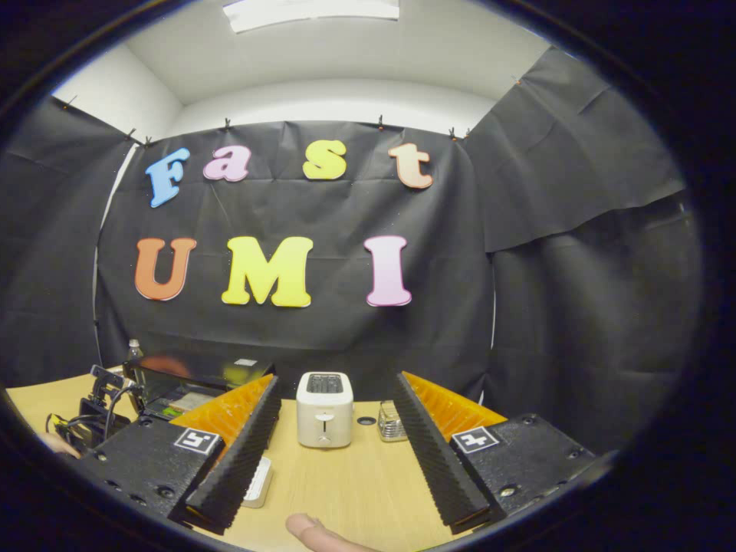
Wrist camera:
I want the one farther from the camera, the toaster seen at (323,408) or the surface at (387,102).
A) the surface at (387,102)
B) the toaster seen at (323,408)
A) the surface at (387,102)
For the surface at (152,409) and the surface at (161,222), whose distance to the camera is larger?
A) the surface at (152,409)
B) the surface at (161,222)
B) the surface at (161,222)
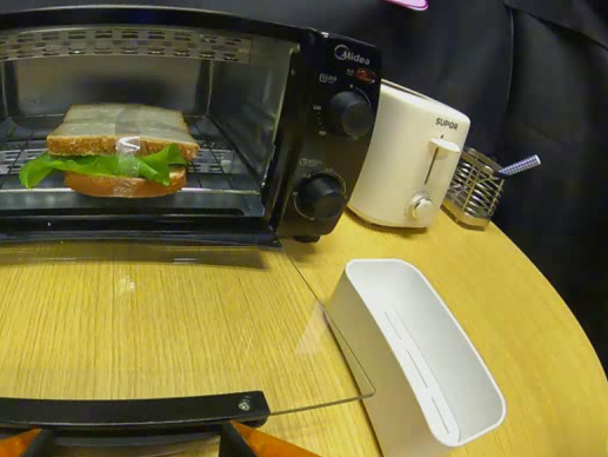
I want the one farther from the camera, the surface at (236,381) or the electric oven seen at (125,127).
A) the electric oven seen at (125,127)
B) the surface at (236,381)
A) the electric oven seen at (125,127)
For the surface at (93,153) and the surface at (172,263), whose distance to the camera is larger?
A) the surface at (93,153)
B) the surface at (172,263)
B) the surface at (172,263)
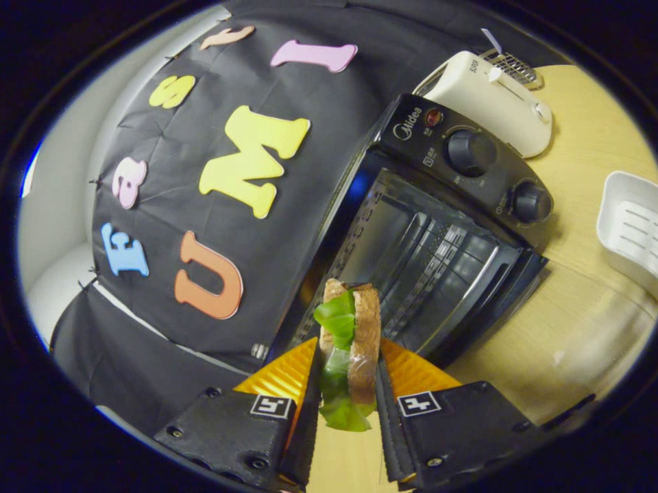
I want the one farther from the camera, the surface at (221,183) or the surface at (382,172).
A) the surface at (221,183)
B) the surface at (382,172)
A) the surface at (221,183)
For the surface at (281,178) and the surface at (497,166), whose distance to the camera is larger?
A) the surface at (281,178)
B) the surface at (497,166)
A) the surface at (281,178)
